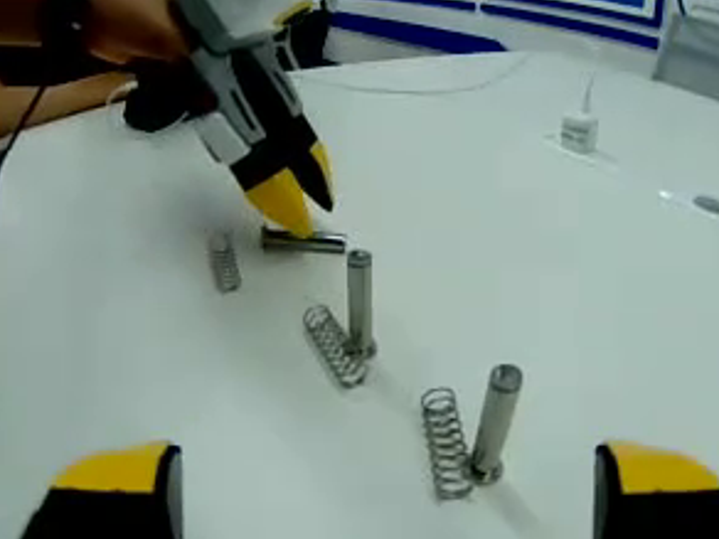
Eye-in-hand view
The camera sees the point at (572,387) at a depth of 236 millimetres.
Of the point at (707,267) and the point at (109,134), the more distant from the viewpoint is the point at (109,134).
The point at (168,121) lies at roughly 591 millimetres from the camera.
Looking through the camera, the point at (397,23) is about 3467 millimetres away.
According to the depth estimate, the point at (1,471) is 182 millimetres from the camera.
